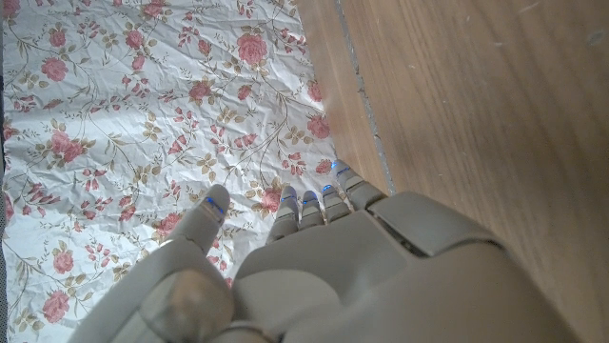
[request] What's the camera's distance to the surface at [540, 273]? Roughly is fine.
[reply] Approx. 11 cm.
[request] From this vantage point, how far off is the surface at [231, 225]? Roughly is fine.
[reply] Approx. 49 cm.
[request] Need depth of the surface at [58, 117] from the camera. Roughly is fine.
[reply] Approx. 55 cm.
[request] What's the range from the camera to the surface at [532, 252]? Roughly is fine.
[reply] Approx. 11 cm.
